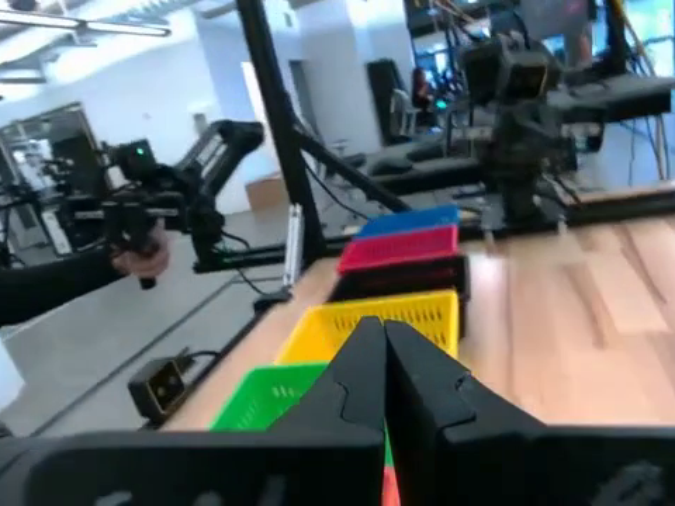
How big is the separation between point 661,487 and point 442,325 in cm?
41.7

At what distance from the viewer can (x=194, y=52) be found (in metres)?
4.62

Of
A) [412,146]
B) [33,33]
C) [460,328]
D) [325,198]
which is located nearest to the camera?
[460,328]

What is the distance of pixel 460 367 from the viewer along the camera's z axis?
79mm

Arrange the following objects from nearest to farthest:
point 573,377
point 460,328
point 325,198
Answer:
point 573,377, point 460,328, point 325,198

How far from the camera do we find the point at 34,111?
4498 mm

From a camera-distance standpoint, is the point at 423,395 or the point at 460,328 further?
the point at 460,328

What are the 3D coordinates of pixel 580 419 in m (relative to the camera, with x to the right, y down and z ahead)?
(0.181, 0.124, 0.335)

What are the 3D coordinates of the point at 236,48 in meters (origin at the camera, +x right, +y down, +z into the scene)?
(-1.050, -2.144, 4.792)

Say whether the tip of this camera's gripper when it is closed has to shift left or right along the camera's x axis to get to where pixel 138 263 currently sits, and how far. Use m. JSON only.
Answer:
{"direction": "left", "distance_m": 0.291}

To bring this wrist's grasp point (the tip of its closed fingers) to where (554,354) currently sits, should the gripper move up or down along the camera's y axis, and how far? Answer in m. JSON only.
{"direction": "down", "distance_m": 0.074}

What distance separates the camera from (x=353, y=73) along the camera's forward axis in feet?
15.16

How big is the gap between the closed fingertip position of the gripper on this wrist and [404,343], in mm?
19

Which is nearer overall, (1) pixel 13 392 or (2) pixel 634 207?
(2) pixel 634 207

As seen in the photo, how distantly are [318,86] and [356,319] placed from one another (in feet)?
15.23

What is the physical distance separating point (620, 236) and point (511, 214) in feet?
0.53

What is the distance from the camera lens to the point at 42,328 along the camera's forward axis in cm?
329.7

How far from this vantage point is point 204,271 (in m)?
0.94

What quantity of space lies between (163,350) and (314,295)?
2.05 meters

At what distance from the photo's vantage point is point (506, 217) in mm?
737

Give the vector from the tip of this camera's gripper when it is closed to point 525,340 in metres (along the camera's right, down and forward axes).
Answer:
(0.174, 0.067, 0.337)

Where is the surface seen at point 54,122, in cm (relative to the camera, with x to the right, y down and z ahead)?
(-275.6, -126.7, 444.1)

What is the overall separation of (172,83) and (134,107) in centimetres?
45.5

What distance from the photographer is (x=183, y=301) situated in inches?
124.29

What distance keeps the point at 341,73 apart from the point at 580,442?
496.7 centimetres

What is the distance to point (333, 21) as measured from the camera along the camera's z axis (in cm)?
452.2
